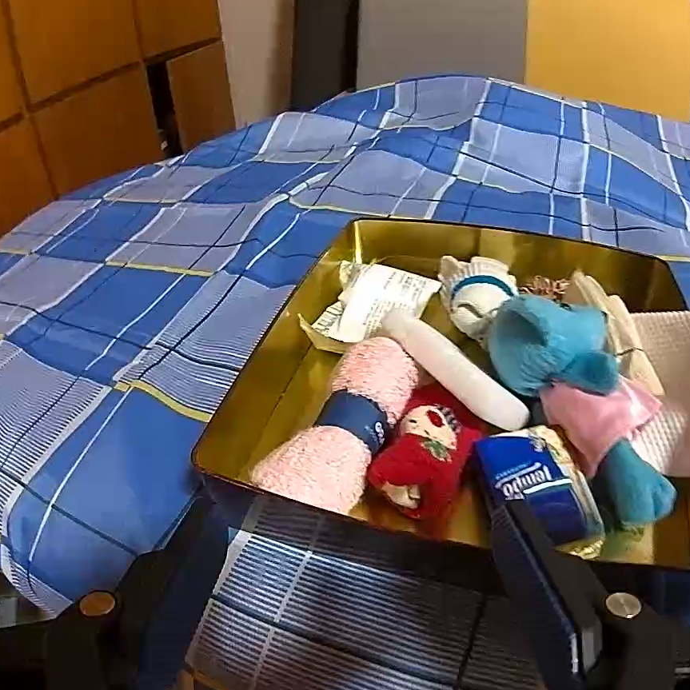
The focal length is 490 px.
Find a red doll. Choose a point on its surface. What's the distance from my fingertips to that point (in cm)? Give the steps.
Where the fingertips would meet: at (357, 502), depth ≈ 13.1 cm
Red doll: at (416, 472), depth ≈ 23.3 cm
Ahead = object depth − fingertip depth = 23.3 − 13.1 = 10.2 cm
Right of the fingertips ≈ 2.8 cm
Down from the fingertips ≈ 1.3 cm
Distance = √(ahead² + right² + down²) = √(10.2² + 2.8² + 1.3²) = 10.7 cm
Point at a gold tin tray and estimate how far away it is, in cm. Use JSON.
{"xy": [278, 393], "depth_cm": 32.7}
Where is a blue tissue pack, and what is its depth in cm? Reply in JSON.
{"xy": [527, 465], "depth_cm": 24.1}
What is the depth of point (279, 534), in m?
0.247
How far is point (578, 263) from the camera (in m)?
0.375
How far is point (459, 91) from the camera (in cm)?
72.3
